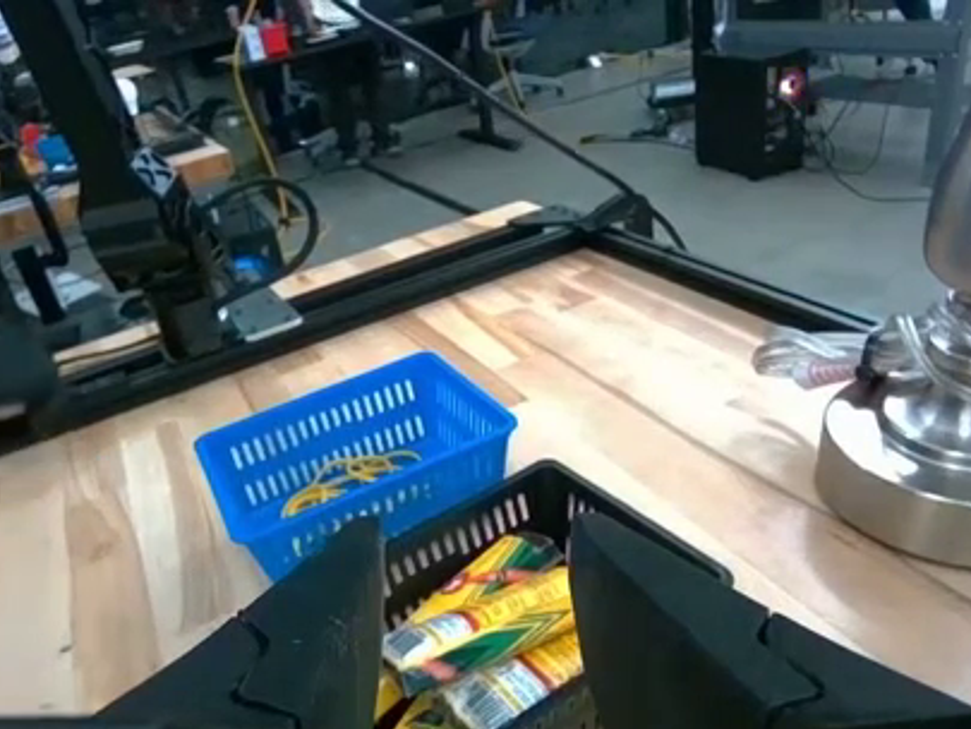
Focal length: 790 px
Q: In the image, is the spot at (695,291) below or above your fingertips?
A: The spot at (695,291) appears above the fingertips in the image.
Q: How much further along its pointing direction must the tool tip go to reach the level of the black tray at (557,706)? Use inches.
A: The approach depth from the fingertips to the black tray at (557,706) is about 5.0 in.
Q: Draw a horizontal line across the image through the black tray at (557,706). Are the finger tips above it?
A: Yes.
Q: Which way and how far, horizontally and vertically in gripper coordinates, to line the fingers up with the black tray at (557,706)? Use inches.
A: Aligning the claw with the black tray at (557,706) in the gripper's own frame takes 1.5 in right and 5.2 in down.
